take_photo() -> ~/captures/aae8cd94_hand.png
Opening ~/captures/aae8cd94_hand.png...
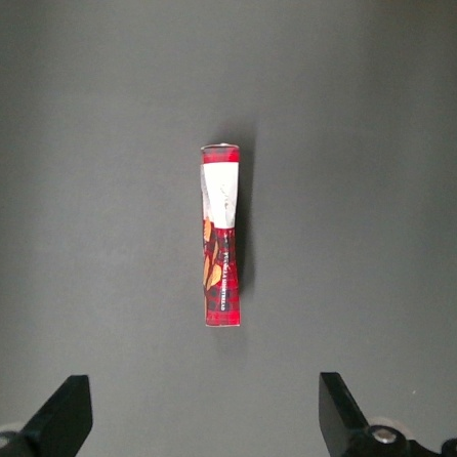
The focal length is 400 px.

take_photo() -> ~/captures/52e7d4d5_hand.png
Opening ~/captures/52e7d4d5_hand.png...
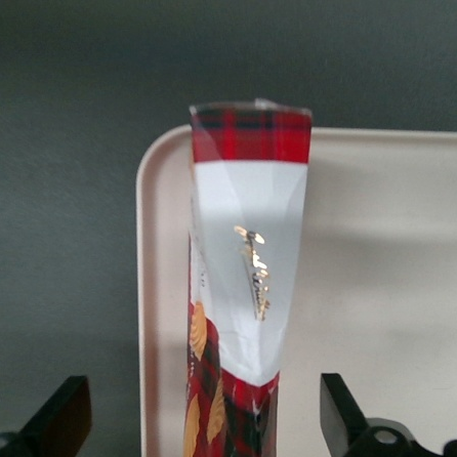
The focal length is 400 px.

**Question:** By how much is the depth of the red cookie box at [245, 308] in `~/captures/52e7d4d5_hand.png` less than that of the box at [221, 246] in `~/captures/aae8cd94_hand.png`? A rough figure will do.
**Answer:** 13 inches

